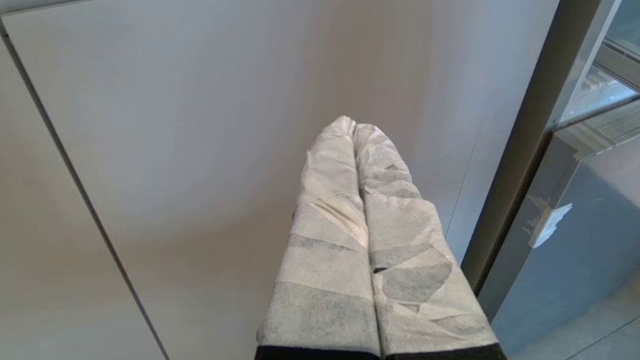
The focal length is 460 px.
(1) Please give distance of the spot at pixel (214, 190) from the beige cabinet door located at (213, 116).
[a] 16.8 cm
[b] 32.0 cm
[c] 4.6 cm
[d] 8.8 cm
Solution: [d]
(2) Please give distance of the spot at pixel (278, 210) from the spot at pixel (23, 200).
[a] 24.7 cm
[b] 16.1 cm
Solution: [a]
(3) Please give distance of the spot at pixel (102, 350) from the spot at pixel (615, 119).
[a] 50.8 cm
[b] 109.7 cm
[c] 74.6 cm
Solution: [c]
(4) Please give distance of the spot at pixel (624, 261) from the spot at pixel (8, 81).
[a] 277.1 cm
[b] 126.1 cm
Solution: [b]
(5) Give me the range from the camera to the beige cabinet door located at (213, 116).
[a] 22.7 cm
[b] 39.4 cm
Solution: [b]
